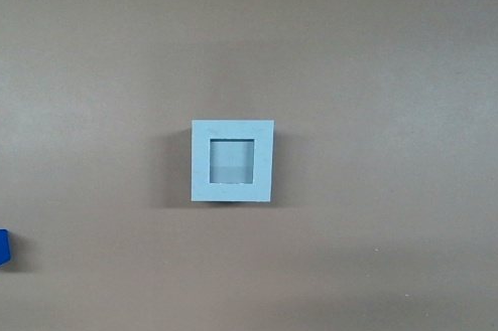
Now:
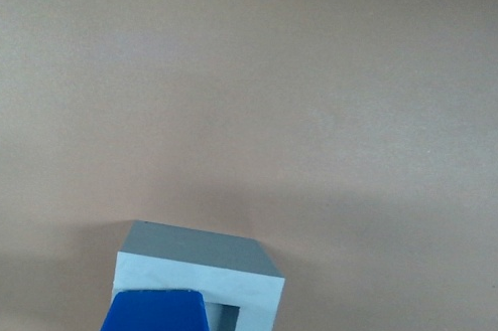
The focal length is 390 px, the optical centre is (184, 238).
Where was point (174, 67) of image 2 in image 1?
[203, 41]
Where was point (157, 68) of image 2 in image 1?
[194, 43]
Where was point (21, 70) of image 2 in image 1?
[126, 57]
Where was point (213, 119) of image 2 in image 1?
[227, 63]
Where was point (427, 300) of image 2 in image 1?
[373, 147]
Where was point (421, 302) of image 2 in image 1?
[370, 149]
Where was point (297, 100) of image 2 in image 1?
[271, 45]
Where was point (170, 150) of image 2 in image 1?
[207, 84]
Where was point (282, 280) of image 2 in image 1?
[272, 121]
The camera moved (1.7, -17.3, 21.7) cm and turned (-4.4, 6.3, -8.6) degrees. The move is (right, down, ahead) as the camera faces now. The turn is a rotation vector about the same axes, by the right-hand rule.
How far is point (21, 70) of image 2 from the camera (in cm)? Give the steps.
Match in image 1: (126, 57)
Lens distortion: small
Without the rotation = (126, 57) rotated by (4.4, -6.3, 8.6) degrees = (110, 5)
Parallax in x = 110 - 21 = 89 px
Pixels from centre = 110 - 184 = -74 px
Depth = (focal length × move right - pixels from centre × move ahead) / parallax = (390 × 1.7 - (-74) × 21.7) / 89 = (663 - (-1605.8)) / 89 = 2268.8 / 89 = 25.5 cm
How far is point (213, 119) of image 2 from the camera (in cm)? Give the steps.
Match in image 1: (227, 63)
Lens distortion: small
Without the rotation = (227, 63) rotated by (4.4, -6.3, 8.6) degrees = (214, 33)
Parallax in y = 33 - 119 = -86 px
Pixels from centre = 33 - 238 = -205 px
Depth = (focal length × move down - pixels from centre × move ahead) / parallax = (390 × (-17.3) - (-205) × 21.7) / (-86) = (-6747 - (-4448.5)) / (-86) = -2298.5 / (-86) = 26.7 cm
